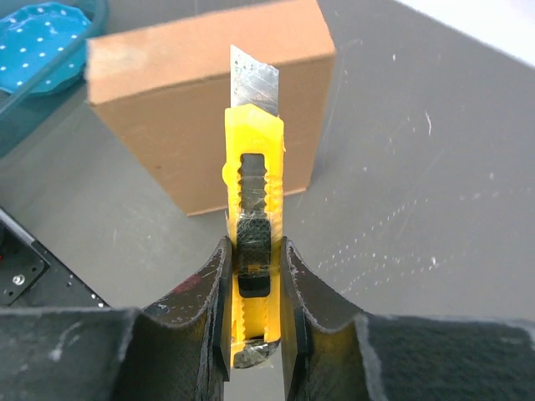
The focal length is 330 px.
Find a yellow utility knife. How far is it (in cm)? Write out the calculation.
Pixel: (253, 167)
Edges: (228, 206), (282, 207)
Apparent span = sqrt((282 - 228)^2 + (207 - 206)^2) = 54 px
True span: about 2.2 cm
Depth = focal length * true span / apparent span = 330 * 2.2 / 54 = 13.4 cm
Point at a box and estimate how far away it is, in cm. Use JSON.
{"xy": [159, 79], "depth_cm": 23.3}
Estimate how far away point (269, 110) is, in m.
0.13
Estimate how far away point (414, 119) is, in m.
0.52
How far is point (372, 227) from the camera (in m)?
0.46
